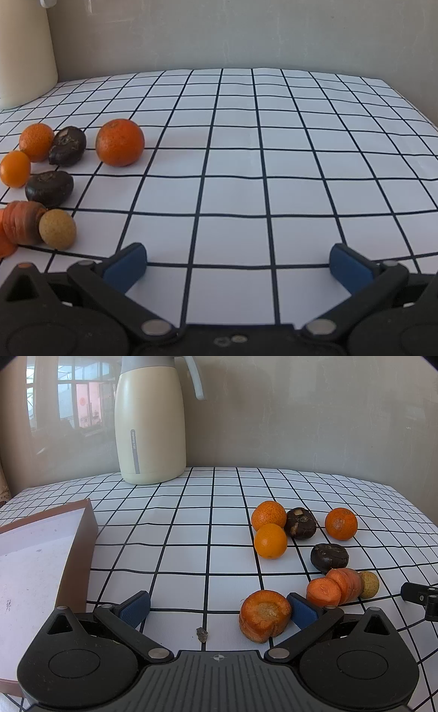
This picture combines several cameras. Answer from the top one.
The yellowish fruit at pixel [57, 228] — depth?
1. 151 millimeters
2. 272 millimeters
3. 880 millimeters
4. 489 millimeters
1. 151 millimeters
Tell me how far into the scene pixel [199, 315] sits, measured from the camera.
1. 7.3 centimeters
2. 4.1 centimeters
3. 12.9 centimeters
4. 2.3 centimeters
3. 12.9 centimeters
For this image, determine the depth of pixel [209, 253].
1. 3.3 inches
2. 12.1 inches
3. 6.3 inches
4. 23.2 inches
3. 6.3 inches
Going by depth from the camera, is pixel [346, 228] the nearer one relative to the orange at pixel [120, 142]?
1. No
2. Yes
2. Yes
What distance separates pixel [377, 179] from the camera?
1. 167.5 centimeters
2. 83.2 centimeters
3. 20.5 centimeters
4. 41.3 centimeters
3. 20.5 centimeters
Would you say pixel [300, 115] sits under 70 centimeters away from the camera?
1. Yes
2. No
1. Yes
